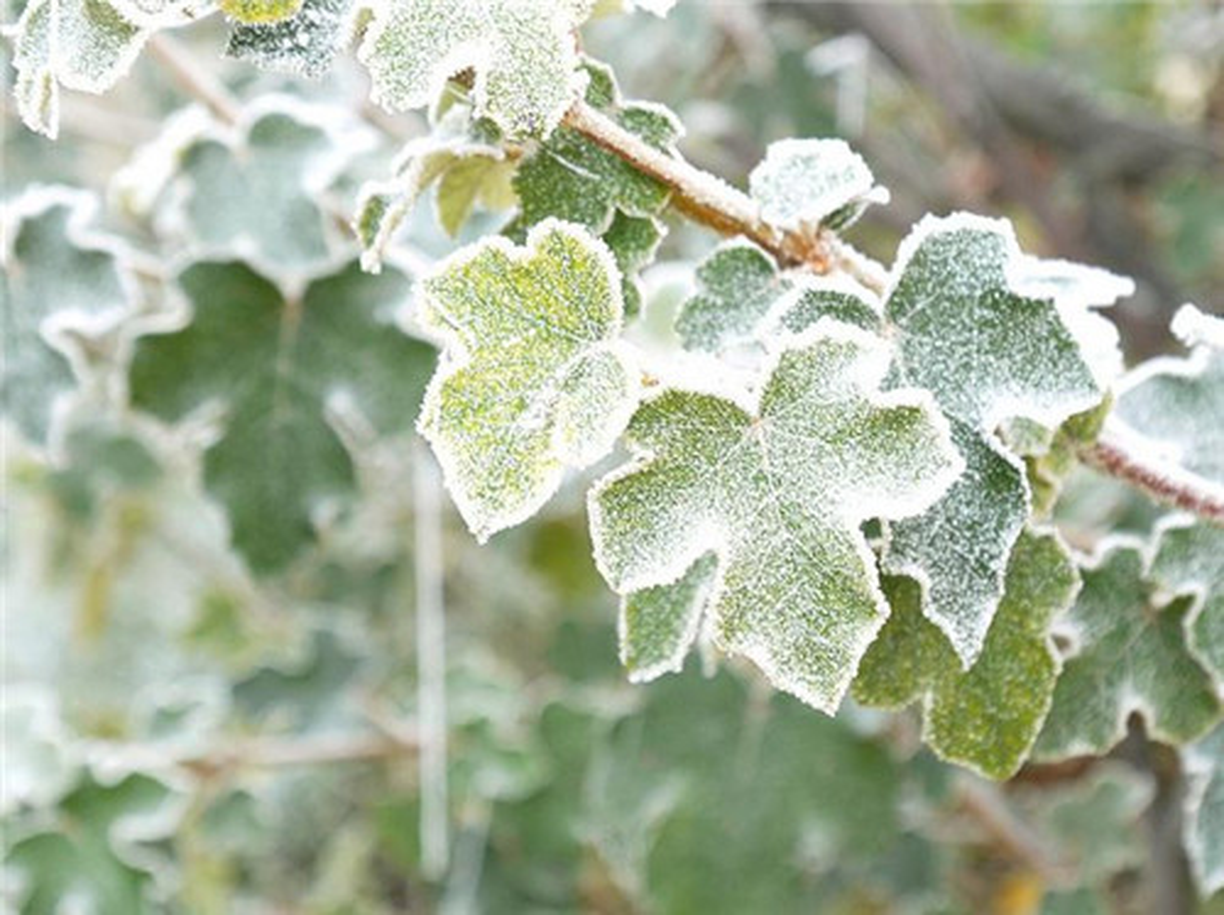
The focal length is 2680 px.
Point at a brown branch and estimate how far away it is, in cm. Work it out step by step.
Location: (718, 201)
Edge pixels: (566, 116), (877, 292)
Size in pixels = √((877 - 566)² + (292 - 116)²) = 357 px
Physical size ≈ 4.5 cm
Depth = focal length · physical size / size in pixels = 2680 · 4.5 / 357 = 33.8 cm
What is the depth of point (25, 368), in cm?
44.7
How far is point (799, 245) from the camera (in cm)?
34.1
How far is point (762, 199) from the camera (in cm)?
33.7
